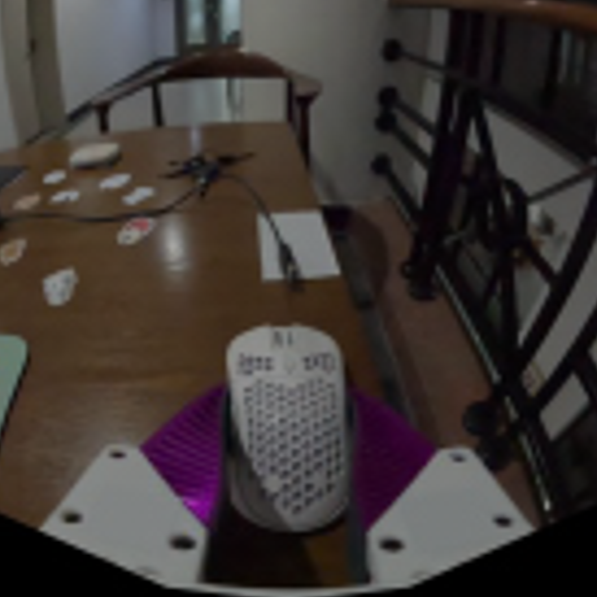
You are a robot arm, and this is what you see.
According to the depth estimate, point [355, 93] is 50.7 in from the camera.
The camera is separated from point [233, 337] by 9.7 in.
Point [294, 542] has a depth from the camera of 5.9 in.
